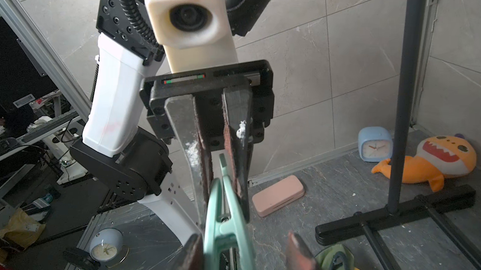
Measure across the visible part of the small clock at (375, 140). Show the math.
Real size ≈ 10.4 cm
Opposite edges: (375, 126), (375, 161)
Apparent size = 161 - 126 = 35 px
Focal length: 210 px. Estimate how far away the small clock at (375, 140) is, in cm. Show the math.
Distance from the camera = focal length × real size / apparent size = 210 × 10.4 / 35 = 62.4 cm
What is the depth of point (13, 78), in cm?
60.7
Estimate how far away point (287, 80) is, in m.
0.675
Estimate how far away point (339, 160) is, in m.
0.732
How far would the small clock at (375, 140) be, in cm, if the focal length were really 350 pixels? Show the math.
Distance from the camera = focal length × real size / apparent size = 350 × 10.4 / 35 = 104.0 cm
